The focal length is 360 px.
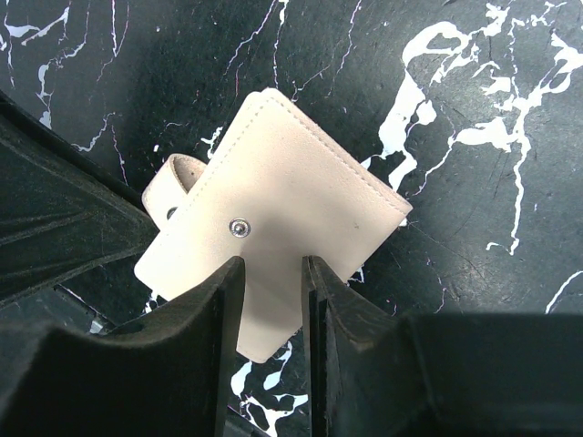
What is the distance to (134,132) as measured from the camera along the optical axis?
175mm

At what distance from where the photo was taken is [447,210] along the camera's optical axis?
5.58 inches

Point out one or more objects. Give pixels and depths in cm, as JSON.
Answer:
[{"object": "card holder", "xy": [273, 218], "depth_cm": 14.4}]

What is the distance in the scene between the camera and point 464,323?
1.34 inches

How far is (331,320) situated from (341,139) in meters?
0.088

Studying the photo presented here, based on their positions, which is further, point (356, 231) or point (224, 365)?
point (356, 231)

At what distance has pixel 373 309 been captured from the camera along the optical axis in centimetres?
8.8

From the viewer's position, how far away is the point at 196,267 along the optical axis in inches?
6.16

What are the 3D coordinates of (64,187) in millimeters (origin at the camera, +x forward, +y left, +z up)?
(125, 80, 12)

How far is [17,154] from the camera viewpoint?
0.111 m

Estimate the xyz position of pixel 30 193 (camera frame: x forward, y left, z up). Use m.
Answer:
(0.119, 0.088, 0.010)

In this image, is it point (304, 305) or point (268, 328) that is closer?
point (304, 305)

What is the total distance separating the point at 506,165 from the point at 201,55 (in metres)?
0.131

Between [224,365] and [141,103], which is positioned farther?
[141,103]

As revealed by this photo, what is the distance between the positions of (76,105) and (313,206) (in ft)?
0.447

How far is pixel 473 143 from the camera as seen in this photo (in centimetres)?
13.3

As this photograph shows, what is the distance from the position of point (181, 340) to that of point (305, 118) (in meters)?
0.092

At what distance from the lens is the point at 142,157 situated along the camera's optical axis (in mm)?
178
